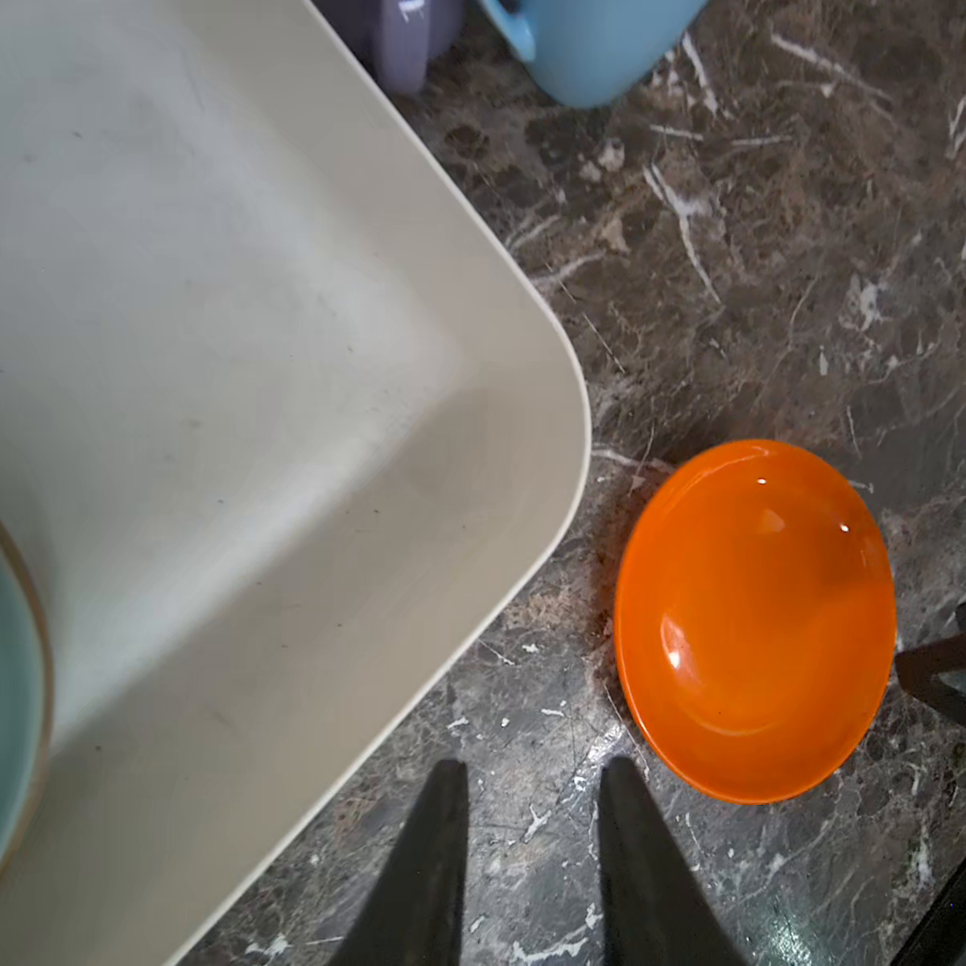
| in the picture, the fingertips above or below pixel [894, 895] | above |
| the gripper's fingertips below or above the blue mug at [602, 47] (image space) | below |
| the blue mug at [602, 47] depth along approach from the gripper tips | 19.9cm |
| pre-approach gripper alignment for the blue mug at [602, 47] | 3.1cm to the right and 13.5cm up |
